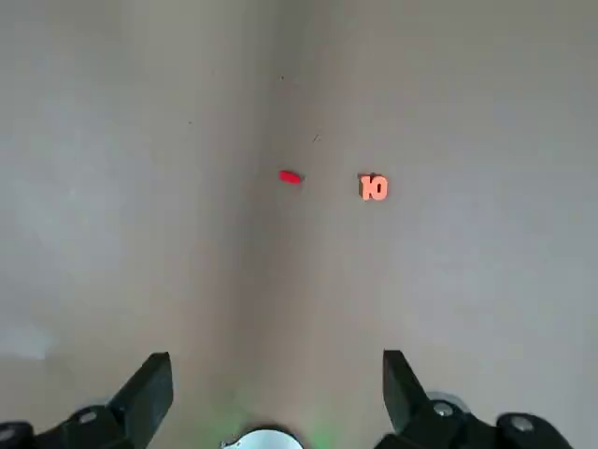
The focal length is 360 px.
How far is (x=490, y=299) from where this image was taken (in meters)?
0.616

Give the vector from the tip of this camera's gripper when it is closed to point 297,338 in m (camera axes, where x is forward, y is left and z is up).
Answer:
(0.492, -0.004, -0.146)

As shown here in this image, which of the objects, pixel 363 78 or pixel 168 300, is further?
pixel 168 300

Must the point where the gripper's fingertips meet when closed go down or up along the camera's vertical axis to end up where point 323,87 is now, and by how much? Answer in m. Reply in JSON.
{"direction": "up", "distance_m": 0.260}

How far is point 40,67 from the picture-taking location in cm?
54.0

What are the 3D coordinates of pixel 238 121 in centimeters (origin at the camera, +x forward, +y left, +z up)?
(55.1, 9.4, 16.0)

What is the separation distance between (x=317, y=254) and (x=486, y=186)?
11.36 inches

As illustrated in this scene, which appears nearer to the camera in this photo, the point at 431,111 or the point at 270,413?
the point at 431,111

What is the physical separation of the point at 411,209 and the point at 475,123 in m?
0.158

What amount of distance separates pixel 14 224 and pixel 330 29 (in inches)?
23.73

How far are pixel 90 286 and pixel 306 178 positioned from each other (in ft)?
1.398

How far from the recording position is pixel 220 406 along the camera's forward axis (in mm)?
694

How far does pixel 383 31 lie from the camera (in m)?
0.511

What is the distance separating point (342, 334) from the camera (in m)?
0.643

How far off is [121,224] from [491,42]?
24.93 inches

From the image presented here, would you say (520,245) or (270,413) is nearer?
(520,245)

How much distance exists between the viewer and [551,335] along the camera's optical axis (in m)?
0.630

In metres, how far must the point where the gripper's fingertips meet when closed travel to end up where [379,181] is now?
0.450

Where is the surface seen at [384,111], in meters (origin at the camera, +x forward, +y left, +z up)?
(0.540, -0.126, 0.171)

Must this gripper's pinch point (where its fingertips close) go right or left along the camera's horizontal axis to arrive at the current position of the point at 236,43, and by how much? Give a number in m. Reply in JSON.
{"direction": "left", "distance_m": 0.083}

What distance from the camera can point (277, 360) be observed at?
2.171ft

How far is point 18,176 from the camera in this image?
0.584 metres

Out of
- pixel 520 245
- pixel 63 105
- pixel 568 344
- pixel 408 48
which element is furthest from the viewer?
pixel 568 344

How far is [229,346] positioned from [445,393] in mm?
410

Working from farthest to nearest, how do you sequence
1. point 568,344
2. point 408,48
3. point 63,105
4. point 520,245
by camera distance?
point 568,344 > point 520,245 > point 63,105 > point 408,48

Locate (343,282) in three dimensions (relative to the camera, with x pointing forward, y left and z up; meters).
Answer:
(0.617, -0.073, -0.097)

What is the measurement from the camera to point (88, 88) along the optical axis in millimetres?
545
